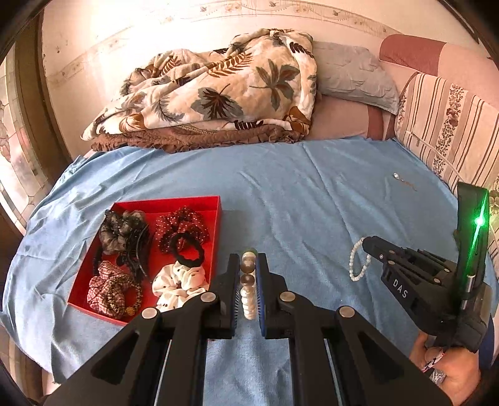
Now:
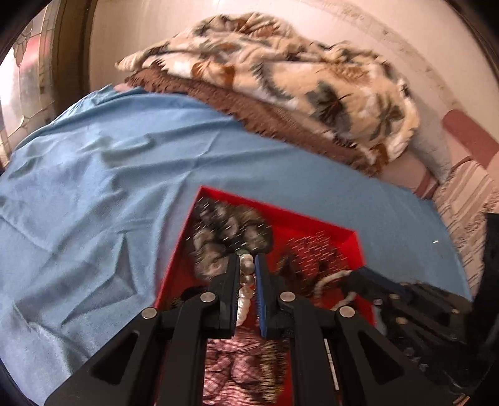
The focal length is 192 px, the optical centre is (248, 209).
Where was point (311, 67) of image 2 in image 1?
[196, 81]
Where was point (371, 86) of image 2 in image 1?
[252, 63]
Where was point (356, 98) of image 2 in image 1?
[236, 84]
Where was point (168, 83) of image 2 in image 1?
[114, 140]
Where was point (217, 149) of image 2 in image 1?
[142, 175]
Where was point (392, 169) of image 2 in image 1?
[323, 124]
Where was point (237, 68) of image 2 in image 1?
[143, 113]
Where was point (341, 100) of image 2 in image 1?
[222, 93]
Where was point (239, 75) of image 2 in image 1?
[146, 117]
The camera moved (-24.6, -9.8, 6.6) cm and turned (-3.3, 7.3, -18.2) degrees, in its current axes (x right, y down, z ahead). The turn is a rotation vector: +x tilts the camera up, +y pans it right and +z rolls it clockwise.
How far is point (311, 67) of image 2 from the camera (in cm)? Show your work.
Match in image 1: (196, 81)
Lens distortion: too large to triangulate
Estimated depth ≈ 37.6 cm
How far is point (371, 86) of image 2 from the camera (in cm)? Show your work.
Match in image 1: (252, 63)
Lens distortion: too large to triangulate
Estimated depth ≈ 36.2 cm
